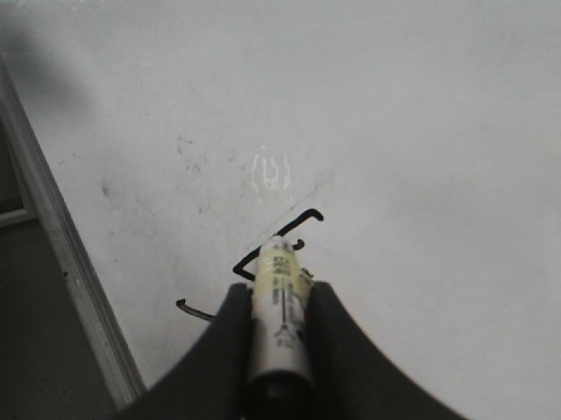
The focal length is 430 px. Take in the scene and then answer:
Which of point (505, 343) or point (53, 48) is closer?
point (505, 343)

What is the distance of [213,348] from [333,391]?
0.078 feet

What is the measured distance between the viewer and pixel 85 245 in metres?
0.260

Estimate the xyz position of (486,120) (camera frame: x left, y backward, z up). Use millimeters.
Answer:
(-88, -188, 35)

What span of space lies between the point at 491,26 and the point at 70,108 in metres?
0.263

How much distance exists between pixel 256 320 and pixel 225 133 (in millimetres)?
159

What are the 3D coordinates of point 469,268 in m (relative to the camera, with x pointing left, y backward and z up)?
(-0.076, -0.177, -0.028)

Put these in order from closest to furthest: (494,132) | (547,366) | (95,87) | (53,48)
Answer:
(547,366)
(494,132)
(95,87)
(53,48)

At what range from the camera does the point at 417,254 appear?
0.611ft

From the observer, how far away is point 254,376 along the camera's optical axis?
88 mm

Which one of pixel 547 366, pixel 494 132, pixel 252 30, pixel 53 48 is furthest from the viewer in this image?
pixel 53 48

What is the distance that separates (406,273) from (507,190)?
0.054 metres

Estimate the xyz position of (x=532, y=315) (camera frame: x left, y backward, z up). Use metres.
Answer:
(-0.094, -0.164, -0.043)

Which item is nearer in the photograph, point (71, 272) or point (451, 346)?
point (451, 346)

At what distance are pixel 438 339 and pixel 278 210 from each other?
0.308ft

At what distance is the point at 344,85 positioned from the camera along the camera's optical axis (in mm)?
221

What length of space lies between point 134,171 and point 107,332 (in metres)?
0.094

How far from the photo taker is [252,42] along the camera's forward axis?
9.92 inches

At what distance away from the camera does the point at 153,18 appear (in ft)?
0.958

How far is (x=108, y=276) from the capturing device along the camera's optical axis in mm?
249

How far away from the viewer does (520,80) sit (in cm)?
18.7

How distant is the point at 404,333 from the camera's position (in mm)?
181

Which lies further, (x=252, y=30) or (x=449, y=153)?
(x=252, y=30)
